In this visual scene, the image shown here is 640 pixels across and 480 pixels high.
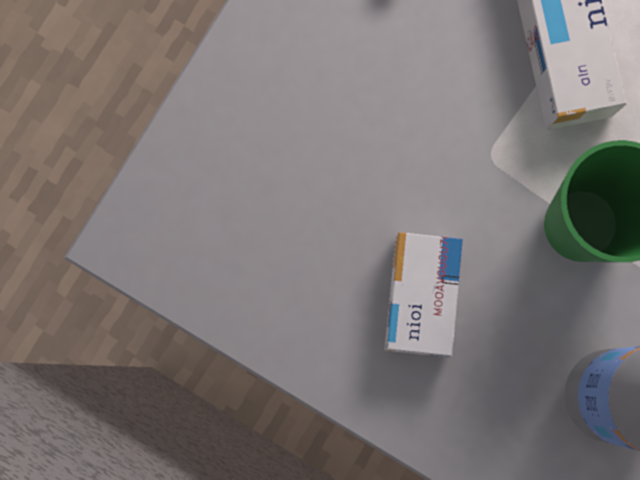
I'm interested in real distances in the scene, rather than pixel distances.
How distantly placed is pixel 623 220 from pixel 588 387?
0.398 ft

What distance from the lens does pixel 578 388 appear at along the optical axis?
70.7 cm

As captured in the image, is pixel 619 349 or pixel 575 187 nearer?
pixel 619 349

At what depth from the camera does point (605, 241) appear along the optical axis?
753 mm

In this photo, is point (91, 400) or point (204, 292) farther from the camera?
point (91, 400)

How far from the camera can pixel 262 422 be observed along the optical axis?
59.10 inches

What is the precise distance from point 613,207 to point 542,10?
135mm

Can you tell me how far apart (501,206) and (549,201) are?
32 mm

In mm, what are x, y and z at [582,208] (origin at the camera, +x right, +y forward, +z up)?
(172, 755, 21)

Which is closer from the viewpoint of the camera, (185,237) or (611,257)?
(611,257)

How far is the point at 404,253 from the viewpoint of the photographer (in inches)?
28.53

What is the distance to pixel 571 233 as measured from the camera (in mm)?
651

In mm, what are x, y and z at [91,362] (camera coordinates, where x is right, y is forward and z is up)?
(-299, 1510, -160)

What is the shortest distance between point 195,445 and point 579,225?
405 mm

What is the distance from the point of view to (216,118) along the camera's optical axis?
76.7cm

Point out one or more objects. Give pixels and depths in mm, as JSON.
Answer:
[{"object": "cup", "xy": [598, 206], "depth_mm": 756}]

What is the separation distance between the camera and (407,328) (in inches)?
28.31

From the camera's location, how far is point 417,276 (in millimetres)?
723
